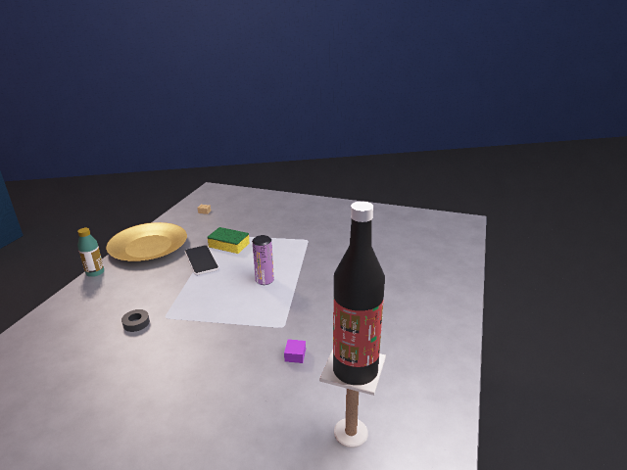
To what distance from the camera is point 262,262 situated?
1268 millimetres

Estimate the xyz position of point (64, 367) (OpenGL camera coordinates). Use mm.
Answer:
(-555, -296, -1036)

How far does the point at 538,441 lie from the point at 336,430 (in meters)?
1.24

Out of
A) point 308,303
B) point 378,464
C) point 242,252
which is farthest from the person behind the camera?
point 242,252

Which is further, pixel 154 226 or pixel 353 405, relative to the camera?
pixel 154 226

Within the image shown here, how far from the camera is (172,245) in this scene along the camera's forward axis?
1.50 meters

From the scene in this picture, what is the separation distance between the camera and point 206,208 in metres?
1.70

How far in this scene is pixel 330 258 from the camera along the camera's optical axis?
1.43 m

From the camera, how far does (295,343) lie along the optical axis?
3.491 feet

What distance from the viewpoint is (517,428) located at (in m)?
1.80

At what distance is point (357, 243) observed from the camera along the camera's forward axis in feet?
2.18

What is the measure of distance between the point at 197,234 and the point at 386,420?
918 mm

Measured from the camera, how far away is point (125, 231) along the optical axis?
1.55 meters

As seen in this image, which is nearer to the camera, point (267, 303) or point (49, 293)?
point (267, 303)

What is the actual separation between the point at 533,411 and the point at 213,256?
1391 millimetres

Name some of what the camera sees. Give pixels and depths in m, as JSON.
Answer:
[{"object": "sponge", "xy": [228, 240], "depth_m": 1.453}, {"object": "block", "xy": [295, 351], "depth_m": 1.042}, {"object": "bottle", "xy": [89, 254], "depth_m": 1.319}, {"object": "plate", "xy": [146, 241], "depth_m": 1.526}]

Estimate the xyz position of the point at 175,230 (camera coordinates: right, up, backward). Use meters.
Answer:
(-0.459, 0.014, -1.561)

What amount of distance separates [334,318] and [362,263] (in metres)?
0.12
